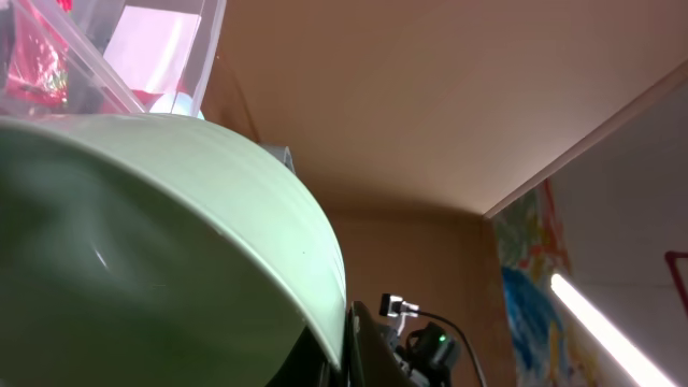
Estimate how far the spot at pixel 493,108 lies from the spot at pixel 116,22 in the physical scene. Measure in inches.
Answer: About 25.5 in apart.
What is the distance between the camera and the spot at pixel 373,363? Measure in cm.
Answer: About 6.1 cm from the camera.
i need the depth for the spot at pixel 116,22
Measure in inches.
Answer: I'd estimate 10.6 in.
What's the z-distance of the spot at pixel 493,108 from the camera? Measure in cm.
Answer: 70.1 cm or so.
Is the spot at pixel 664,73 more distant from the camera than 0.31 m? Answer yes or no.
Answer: yes
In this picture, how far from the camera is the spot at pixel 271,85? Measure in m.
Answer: Around 0.661 m.
